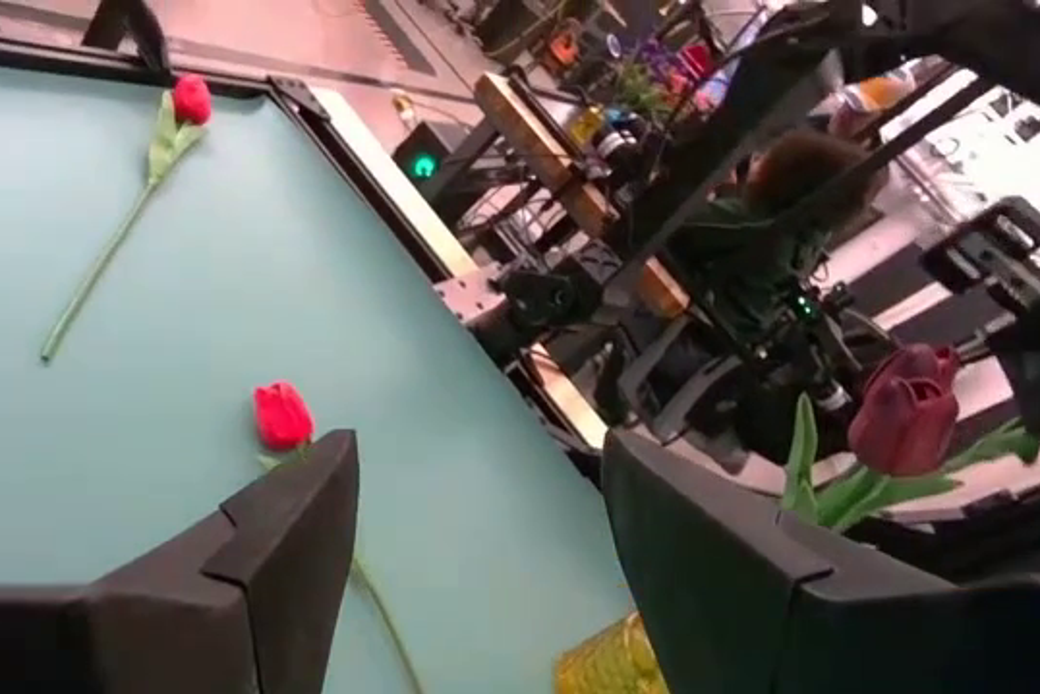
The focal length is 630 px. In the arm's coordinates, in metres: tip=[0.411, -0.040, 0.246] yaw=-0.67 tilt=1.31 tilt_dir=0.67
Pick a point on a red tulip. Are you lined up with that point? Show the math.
Red tulip: pixel (283, 414)
Going straight down, the gripper lands: below the image
Gap right in the image ≈ 0.052 m
Gap up in the image ≈ 0.212 m
Image right, in the arm's axes = (cos(yaw), sin(yaw)) = (cos(-0.67), sin(-0.67)) = (0.784, -0.621)
Image up, in the arm's axes = (-sin(yaw), cos(yaw)) = (0.621, 0.784)
Move = gap right × image right + gap up × image up = 0.052 × (0.784, -0.621) + 0.212 × (0.621, 0.784) = (0.172, 0.134) m
Target = tip + move = (0.411, -0.040) + (0.172, 0.134) = (0.583, 0.094) m
Distance to move = √(0.172² + 0.134²) = 0.218 m
Lined up (within 0.02 m)? 0.218 ≥ 0.02, so no
